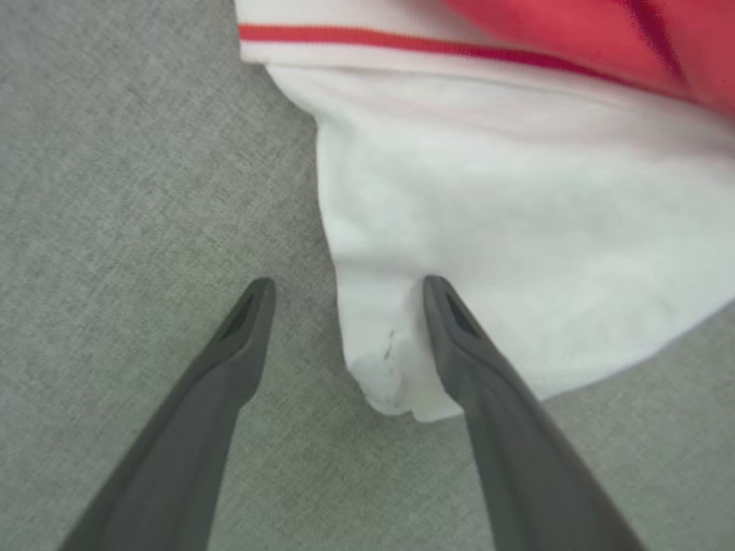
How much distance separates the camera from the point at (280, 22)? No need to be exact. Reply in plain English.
8 centimetres or so.

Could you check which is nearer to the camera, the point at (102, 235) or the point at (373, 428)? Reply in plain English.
The point at (102, 235) is nearer.

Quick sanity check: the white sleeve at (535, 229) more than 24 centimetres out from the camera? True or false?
False.

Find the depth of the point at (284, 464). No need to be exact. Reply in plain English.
Roughly 12 centimetres.

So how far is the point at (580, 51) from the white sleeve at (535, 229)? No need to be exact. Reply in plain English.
Roughly 4 centimetres in a straight line.

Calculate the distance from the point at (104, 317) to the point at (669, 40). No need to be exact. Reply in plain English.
About 17 centimetres.

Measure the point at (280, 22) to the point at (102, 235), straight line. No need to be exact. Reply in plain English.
They're about 8 centimetres apart.

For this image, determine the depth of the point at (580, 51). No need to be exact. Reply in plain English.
It's 9 centimetres away.

